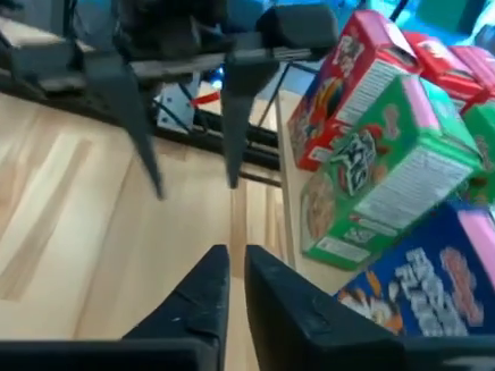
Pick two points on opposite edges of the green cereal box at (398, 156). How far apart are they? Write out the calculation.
Physical size ≈ 13.5 cm
Endpoints: (299, 241), (455, 109)
Apparent size = √((455 − 299)² + (241 − 109)²) = 204 px
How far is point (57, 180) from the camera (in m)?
0.437
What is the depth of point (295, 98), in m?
0.430
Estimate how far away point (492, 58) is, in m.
0.316
